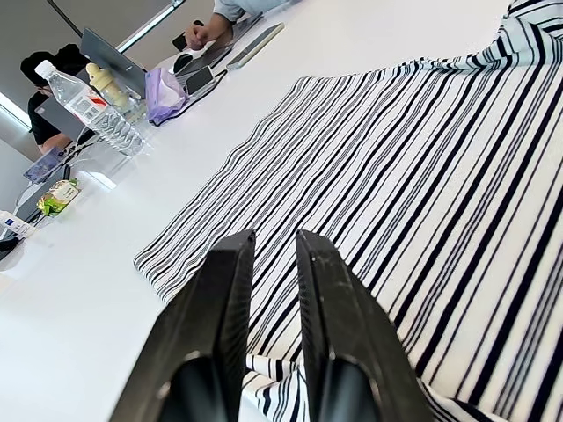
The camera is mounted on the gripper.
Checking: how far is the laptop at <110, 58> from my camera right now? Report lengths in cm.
72.1 centimeters
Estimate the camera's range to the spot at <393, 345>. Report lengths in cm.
5.5 centimeters
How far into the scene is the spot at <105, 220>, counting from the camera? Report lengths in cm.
43.9 centimeters
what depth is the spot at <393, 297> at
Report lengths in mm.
139 millimeters
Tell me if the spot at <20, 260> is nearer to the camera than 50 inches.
Yes
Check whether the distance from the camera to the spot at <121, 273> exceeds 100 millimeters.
Yes
